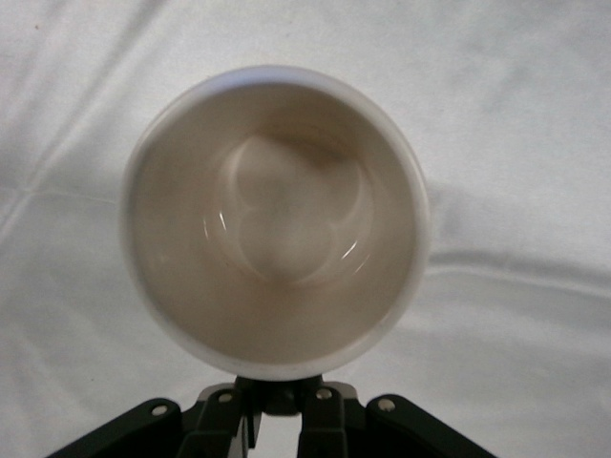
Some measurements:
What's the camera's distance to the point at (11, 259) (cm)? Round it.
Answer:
29cm
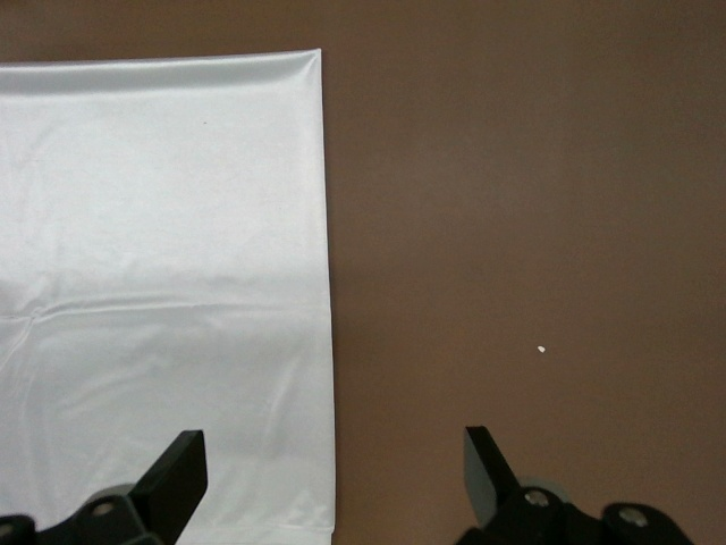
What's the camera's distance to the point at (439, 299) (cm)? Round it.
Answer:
60cm
